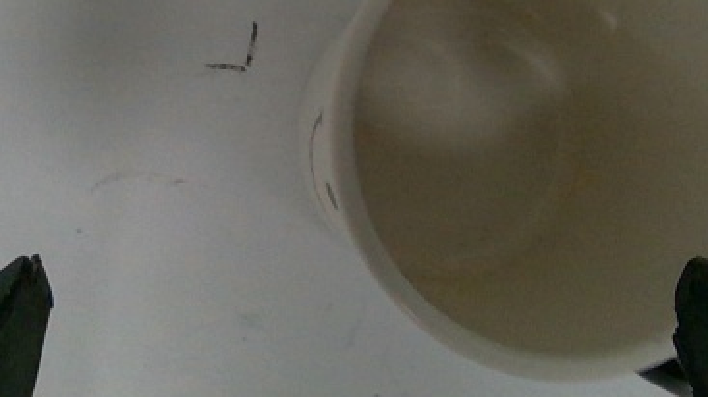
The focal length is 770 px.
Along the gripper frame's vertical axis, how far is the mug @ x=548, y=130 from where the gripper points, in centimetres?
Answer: down by 5.4 cm
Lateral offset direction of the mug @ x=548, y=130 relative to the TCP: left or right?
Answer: right
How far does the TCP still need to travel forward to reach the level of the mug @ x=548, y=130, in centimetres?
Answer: 11.9 cm
